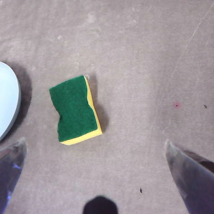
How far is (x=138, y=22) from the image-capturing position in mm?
369

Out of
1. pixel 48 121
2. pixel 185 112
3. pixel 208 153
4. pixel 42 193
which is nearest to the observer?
pixel 208 153

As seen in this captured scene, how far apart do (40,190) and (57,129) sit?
0.107 meters

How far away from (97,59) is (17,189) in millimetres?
270

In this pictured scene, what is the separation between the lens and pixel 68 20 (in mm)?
424

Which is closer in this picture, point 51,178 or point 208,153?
point 208,153

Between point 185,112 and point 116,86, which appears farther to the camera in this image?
point 116,86

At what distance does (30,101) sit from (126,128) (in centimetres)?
20.1

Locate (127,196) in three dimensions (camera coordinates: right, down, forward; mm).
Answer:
(29, 126, 286)

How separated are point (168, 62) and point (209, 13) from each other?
104 millimetres

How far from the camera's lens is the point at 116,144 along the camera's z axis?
0.313 metres

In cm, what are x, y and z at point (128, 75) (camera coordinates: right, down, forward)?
(3.7, -5.4, 34.2)

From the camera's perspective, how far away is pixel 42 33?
437mm

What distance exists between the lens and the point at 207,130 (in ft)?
0.923

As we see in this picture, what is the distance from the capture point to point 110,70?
35.5 centimetres

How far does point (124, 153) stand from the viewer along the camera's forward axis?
30.5cm

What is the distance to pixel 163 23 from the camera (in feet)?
1.155

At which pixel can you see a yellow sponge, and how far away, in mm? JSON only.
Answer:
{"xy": [76, 110], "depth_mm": 316}
